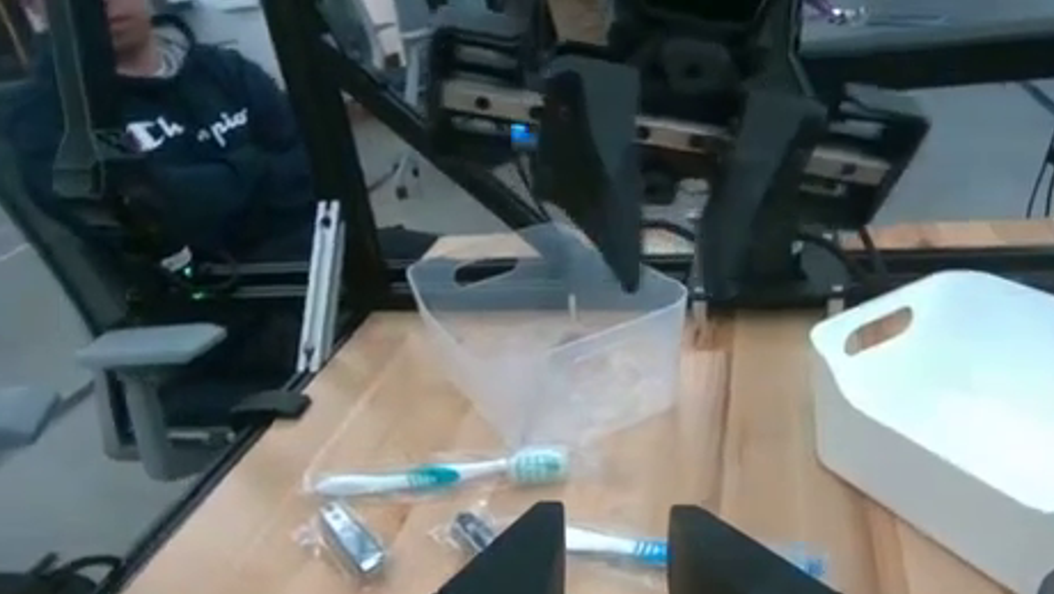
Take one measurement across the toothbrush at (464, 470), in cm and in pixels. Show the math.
Real size: about 16.5 cm
Edge pixels: (318, 481), (568, 463)
Size in pixels = sqrt((568 - 318)^2 + (481 - 463)^2) = 251 px
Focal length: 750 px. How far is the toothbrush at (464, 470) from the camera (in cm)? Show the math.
Depth = focal length * real size / size in pixels = 750 * 16.5 / 251 = 49.3 cm
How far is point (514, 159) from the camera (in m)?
0.293
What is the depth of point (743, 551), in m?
0.086
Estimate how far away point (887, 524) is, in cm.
39.7
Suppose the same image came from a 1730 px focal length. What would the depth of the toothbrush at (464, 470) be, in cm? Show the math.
Depth = focal length * real size / size in pixels = 1730 * 16.5 / 251 = 113.7 cm
